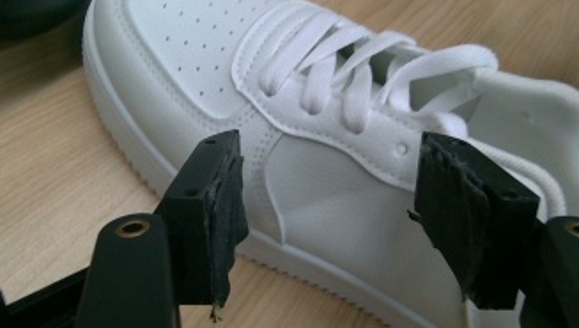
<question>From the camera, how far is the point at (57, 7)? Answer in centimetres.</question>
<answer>~16.1 cm</answer>
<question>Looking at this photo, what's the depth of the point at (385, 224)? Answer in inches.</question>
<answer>~5.2 in</answer>
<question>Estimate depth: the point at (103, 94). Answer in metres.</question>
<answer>~0.158 m</answer>
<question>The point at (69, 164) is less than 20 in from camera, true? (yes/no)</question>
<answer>yes</answer>
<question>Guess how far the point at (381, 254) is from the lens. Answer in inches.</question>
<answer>~5.4 in</answer>
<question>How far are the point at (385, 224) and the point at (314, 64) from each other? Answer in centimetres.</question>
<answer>~6.1 cm</answer>
